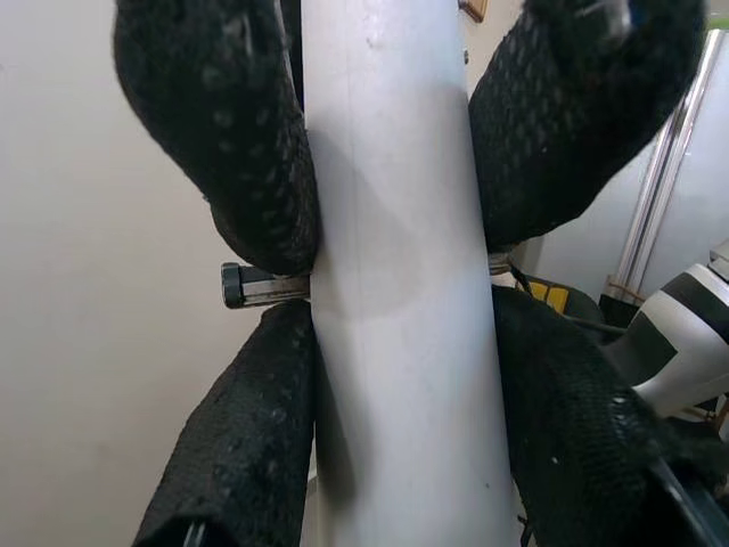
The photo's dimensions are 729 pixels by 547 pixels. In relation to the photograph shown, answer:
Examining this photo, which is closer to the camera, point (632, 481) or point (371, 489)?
point (632, 481)

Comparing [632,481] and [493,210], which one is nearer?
[632,481]

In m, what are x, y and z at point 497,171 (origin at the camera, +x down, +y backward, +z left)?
(-0.016, -0.073, -0.021)

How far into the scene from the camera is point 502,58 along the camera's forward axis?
6.3cm

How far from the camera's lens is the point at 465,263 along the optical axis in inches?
3.17

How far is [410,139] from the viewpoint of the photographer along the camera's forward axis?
0.080 meters

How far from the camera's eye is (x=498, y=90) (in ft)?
0.214

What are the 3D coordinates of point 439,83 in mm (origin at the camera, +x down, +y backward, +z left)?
(-34, -84, -13)

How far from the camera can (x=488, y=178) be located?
0.253ft

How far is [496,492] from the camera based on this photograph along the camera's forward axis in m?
0.078

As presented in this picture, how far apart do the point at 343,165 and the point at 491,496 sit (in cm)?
6.2

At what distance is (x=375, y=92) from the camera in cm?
8.1

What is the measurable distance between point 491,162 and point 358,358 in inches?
1.53

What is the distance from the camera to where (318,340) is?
0.084m

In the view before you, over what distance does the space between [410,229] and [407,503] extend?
4.4cm

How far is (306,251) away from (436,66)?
0.041 m

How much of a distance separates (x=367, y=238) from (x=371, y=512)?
0.147 ft

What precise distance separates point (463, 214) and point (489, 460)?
42 mm

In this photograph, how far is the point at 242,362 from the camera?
2.85 inches

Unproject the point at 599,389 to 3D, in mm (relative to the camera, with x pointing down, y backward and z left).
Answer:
(16, -62, -31)
